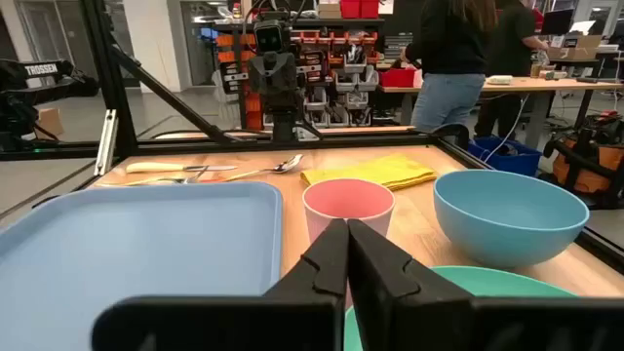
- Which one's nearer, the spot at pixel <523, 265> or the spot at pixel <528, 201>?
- Checking the spot at pixel <523, 265> against the spot at pixel <528, 201>, the one with less depth is the spot at pixel <523, 265>.
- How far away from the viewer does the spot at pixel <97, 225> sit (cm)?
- The camera is separated from the spot at pixel <97, 225> by 44.7 cm.
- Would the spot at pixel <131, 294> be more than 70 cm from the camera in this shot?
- nope
